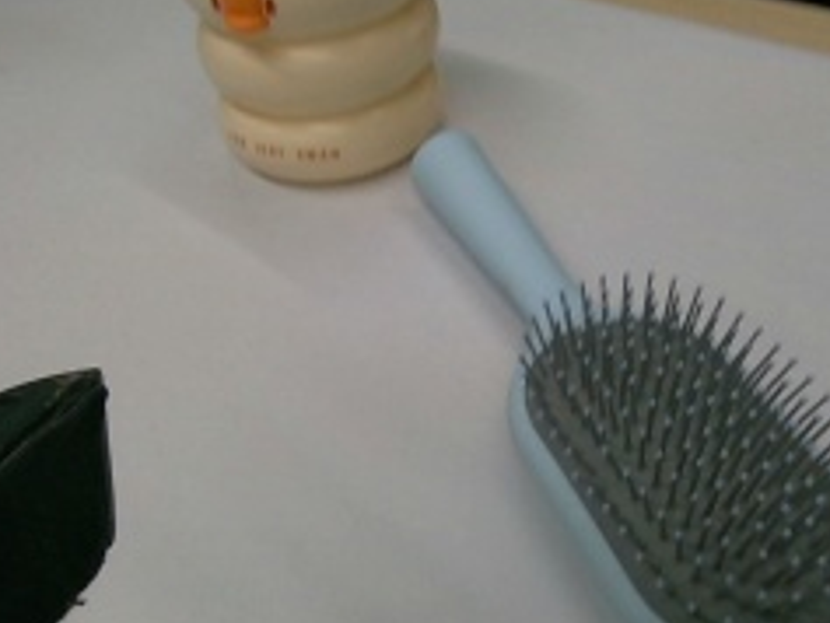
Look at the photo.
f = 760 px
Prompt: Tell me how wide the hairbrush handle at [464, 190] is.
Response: About 2.5 cm

